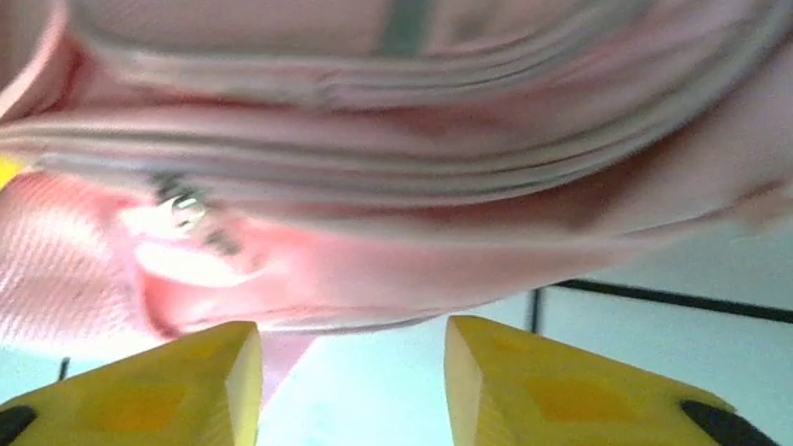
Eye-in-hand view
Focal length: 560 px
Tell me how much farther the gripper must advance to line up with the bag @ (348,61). approximately 5.0 cm
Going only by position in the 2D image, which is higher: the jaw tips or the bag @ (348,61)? the bag @ (348,61)
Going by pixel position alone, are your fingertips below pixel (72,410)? no
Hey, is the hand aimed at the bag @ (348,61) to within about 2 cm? no
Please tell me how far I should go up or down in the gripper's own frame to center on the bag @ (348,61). up 3.3 cm
